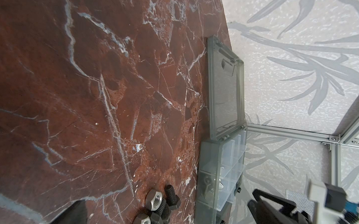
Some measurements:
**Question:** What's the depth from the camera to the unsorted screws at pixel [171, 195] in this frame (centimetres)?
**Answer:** 26.2

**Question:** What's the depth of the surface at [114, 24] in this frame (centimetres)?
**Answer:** 16.0

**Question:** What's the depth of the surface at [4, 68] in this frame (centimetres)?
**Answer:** 9.7

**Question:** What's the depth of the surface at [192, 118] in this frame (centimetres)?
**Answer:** 32.4

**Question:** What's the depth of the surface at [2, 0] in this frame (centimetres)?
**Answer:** 9.4

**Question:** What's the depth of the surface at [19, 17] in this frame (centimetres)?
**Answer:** 10.1

